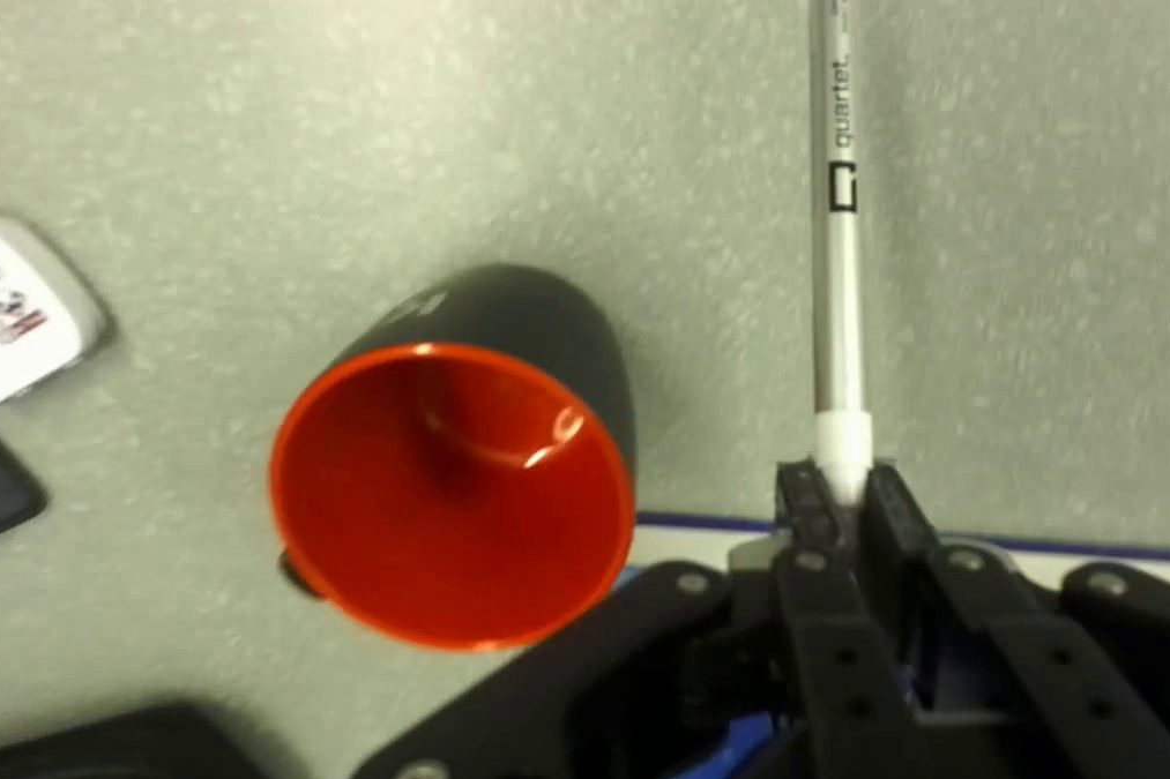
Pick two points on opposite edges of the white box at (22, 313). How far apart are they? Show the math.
True span ~ 5.4 cm
Endpoints: (22, 224), (22, 392)
Span in pixels = 392 - 224 = 168 px
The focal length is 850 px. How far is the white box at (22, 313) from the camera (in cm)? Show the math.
Distance from the camera = focal length * true span / span in pixels = 850 * 5.4 / 168 = 27.3 cm
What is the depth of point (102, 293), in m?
0.272
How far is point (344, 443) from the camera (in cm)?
22.9
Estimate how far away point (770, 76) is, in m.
0.241
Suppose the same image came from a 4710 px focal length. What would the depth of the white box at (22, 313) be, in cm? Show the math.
Distance from the camera = focal length * true span / span in pixels = 4710 * 5.4 / 168 = 151.4 cm
